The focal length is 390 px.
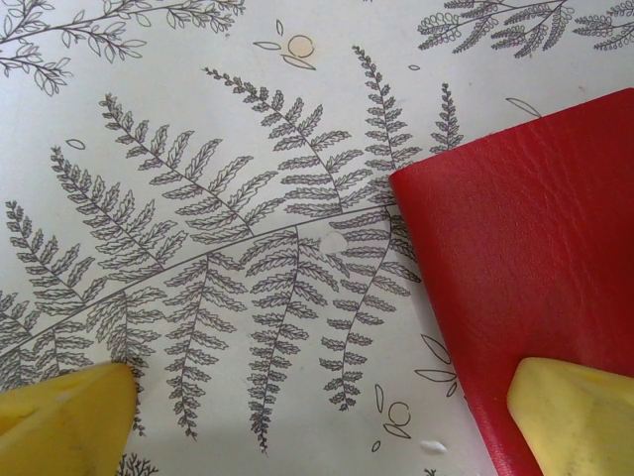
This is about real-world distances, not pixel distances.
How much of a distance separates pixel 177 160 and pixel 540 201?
0.096 m

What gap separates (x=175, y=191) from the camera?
104 mm

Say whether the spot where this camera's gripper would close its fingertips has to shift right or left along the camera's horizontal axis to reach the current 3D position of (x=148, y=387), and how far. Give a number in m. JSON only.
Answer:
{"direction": "left", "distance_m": 0.045}

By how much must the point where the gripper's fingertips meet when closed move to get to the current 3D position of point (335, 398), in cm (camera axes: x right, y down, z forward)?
(0.2, 0.6, 0.5)

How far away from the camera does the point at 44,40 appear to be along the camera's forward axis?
107 millimetres

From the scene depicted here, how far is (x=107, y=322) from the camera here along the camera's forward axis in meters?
0.098

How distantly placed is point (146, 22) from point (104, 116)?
0.100ft

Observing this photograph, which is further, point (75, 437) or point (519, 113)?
point (519, 113)

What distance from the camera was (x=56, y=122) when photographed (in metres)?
0.104

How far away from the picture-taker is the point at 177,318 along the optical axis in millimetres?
99

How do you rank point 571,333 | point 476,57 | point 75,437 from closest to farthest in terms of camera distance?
point 75,437 → point 571,333 → point 476,57

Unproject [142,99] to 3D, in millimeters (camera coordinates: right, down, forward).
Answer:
(-50, -39, 107)

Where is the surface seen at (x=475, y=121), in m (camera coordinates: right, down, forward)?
(0.045, -0.034, 0.111)

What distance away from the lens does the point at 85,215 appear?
10.1 centimetres

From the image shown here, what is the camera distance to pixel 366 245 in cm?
10.4

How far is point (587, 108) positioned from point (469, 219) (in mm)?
45

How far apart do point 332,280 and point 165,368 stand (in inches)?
1.89

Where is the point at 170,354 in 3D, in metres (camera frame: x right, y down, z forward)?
(-0.038, 0.029, 0.098)

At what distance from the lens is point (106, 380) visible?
8.3cm

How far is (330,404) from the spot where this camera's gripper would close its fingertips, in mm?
9

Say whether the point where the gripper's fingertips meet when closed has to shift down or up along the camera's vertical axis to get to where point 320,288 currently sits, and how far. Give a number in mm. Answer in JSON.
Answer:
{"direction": "up", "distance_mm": 21}

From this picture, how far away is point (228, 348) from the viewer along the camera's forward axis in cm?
9.9

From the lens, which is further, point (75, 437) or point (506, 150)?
point (506, 150)

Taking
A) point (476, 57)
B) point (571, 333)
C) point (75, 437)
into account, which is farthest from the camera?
point (476, 57)

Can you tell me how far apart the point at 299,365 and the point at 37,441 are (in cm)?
5.5

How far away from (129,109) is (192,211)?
34 mm

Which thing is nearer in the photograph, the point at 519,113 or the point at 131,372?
the point at 131,372
